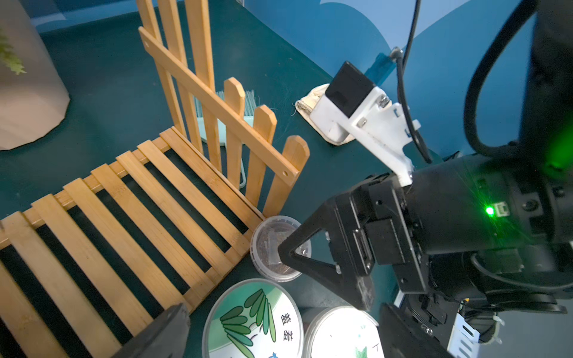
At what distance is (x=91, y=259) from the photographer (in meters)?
0.213

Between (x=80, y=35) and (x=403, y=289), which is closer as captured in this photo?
(x=403, y=289)

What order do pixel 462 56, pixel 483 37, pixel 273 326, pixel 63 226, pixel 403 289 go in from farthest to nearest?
1. pixel 462 56
2. pixel 483 37
3. pixel 63 226
4. pixel 273 326
5. pixel 403 289

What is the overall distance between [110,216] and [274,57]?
0.430 meters

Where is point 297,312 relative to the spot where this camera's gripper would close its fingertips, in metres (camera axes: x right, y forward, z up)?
(0.013, 0.082, -0.047)

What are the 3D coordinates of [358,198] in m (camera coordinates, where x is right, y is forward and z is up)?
(0.048, 0.126, -0.003)

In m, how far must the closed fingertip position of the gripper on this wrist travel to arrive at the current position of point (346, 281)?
0.054

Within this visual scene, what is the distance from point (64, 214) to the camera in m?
0.226

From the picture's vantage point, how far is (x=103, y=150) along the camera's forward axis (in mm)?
282

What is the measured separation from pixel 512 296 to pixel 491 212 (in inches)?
8.16

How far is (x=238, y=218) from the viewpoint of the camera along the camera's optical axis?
28.0 cm

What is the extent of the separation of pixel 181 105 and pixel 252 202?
21.4cm

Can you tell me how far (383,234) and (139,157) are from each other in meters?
0.307

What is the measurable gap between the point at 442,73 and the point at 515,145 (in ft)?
1.318

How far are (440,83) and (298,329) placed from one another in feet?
1.628

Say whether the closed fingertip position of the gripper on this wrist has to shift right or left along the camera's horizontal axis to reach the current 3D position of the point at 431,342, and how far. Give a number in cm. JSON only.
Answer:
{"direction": "right", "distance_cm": 4.9}

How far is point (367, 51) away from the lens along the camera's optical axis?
0.446 m

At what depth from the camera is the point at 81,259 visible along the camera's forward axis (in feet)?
0.692

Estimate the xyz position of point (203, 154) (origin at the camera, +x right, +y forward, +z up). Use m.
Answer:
(-0.122, 0.313, 0.057)

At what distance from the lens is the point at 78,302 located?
0.196m

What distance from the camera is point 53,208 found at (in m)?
0.226

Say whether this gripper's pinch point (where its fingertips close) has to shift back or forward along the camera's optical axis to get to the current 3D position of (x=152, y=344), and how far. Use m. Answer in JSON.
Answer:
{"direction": "back", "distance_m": 0.025}

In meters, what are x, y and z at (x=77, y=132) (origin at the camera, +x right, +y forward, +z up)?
(-0.290, 0.284, 0.083)

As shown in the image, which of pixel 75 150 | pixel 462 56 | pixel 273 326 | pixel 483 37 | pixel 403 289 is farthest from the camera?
pixel 462 56

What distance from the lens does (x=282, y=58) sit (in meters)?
0.465

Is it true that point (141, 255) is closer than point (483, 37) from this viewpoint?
Yes
